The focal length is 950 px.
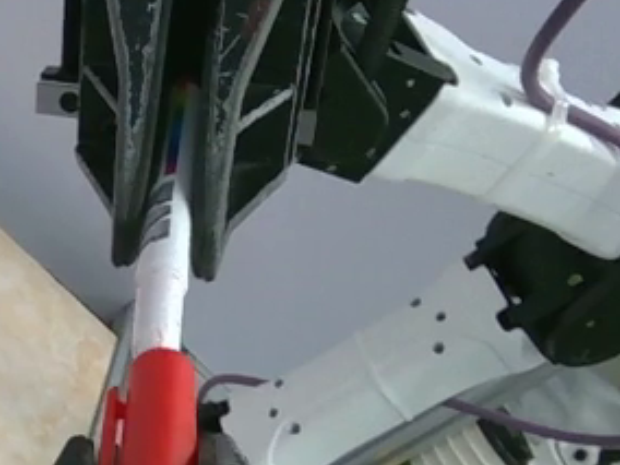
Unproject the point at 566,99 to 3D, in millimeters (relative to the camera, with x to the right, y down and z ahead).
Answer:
(115, -60, 469)

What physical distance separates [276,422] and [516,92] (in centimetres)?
28.4

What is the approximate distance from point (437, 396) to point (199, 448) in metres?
0.481

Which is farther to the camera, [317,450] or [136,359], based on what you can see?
[317,450]

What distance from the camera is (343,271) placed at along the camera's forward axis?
92.8 cm

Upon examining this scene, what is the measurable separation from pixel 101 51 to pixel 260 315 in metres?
0.720

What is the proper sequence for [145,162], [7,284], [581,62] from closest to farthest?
[145,162]
[7,284]
[581,62]

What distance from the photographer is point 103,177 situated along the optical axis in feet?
0.781

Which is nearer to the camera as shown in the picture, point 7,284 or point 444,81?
point 444,81

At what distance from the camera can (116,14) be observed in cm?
21.2

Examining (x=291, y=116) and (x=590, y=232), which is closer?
(x=291, y=116)

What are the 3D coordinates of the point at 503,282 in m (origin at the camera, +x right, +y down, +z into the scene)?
(0.111, 0.031, 0.585)

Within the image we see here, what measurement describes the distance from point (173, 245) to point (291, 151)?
0.094 m

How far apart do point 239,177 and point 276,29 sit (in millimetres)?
38

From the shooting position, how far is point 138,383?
144mm

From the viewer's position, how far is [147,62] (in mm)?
207

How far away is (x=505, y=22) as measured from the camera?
31.87 inches

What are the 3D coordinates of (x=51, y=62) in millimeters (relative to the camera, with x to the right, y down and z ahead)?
(-227, -149, 819)

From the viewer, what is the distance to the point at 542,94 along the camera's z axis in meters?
0.454

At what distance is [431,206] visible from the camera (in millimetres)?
898

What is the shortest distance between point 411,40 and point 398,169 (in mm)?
52

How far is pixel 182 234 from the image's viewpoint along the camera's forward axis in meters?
0.185

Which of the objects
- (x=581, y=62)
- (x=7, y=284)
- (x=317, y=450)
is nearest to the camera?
(x=317, y=450)
